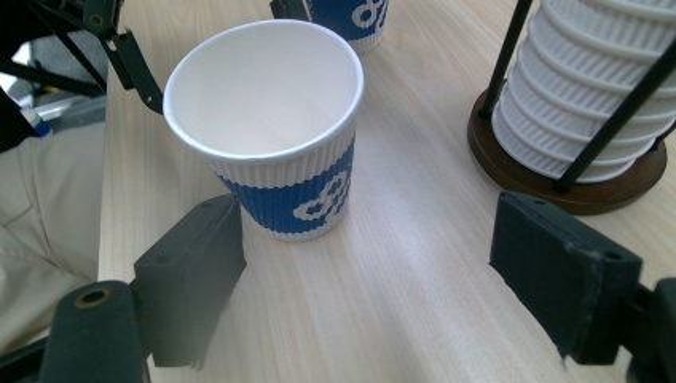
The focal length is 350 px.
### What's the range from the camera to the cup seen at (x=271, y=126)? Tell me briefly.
It's about 179 mm away.

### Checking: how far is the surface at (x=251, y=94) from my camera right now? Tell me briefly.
Roughly 167 mm from the viewpoint.

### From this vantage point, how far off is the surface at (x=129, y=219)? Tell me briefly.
Its depth is about 213 mm.

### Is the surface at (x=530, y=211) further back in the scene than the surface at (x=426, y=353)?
no

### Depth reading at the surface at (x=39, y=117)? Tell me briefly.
Depth: 1204 mm.

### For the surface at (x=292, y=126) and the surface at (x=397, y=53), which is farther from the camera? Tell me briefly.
The surface at (x=397, y=53), I'd say.

